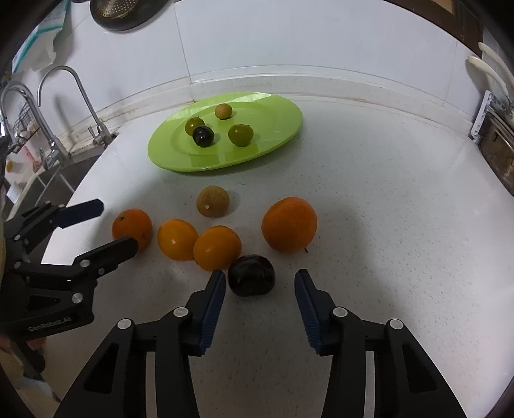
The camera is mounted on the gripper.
the brownish fruit at (212,201) span across ... 2.9 centimeters
the green plate at (173,157) range from camera ... 21.7 centimeters
greater camera distance (the dark plum at (252,275), the brownish fruit at (212,201)) ... the brownish fruit
